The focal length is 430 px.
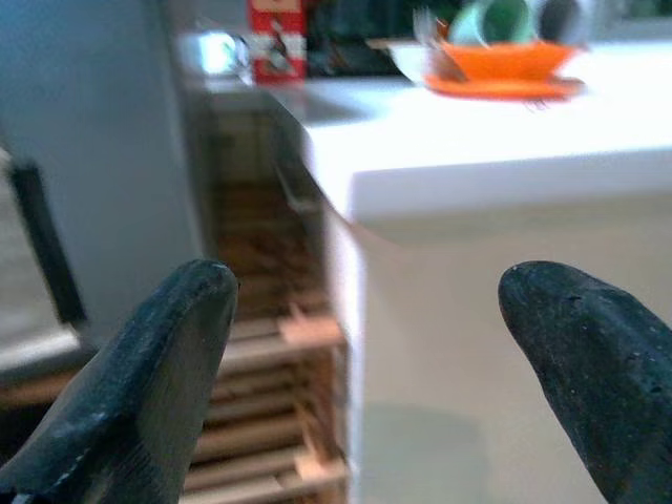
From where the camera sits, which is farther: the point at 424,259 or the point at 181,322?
the point at 424,259

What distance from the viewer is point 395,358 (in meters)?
0.349

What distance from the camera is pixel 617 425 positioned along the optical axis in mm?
66

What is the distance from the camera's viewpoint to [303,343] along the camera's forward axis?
1.240 ft

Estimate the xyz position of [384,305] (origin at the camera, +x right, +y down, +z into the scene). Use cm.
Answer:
(3.8, 4.3, 32.0)

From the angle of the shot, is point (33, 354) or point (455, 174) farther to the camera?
point (33, 354)

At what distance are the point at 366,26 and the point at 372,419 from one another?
81.8 cm

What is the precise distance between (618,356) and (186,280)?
0.246 ft

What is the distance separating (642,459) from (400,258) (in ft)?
0.787

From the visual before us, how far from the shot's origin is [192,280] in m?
0.082

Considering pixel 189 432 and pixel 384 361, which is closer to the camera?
pixel 189 432

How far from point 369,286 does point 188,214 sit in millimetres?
153

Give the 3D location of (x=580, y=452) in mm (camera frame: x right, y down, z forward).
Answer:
(45, 37, 77)

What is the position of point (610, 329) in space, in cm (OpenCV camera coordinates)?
(4.4, 1.3, 6.6)

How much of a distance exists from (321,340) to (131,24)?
27.6cm

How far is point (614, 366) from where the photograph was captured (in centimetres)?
6.5

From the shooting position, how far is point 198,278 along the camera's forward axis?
3.29 inches

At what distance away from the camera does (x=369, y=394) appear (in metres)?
0.365

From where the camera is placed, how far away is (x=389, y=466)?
1.395 ft

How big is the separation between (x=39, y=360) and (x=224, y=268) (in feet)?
1.055

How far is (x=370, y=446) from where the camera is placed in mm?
403

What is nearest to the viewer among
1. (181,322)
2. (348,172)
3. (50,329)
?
(181,322)

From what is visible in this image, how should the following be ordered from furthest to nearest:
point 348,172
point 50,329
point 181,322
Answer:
1. point 50,329
2. point 348,172
3. point 181,322
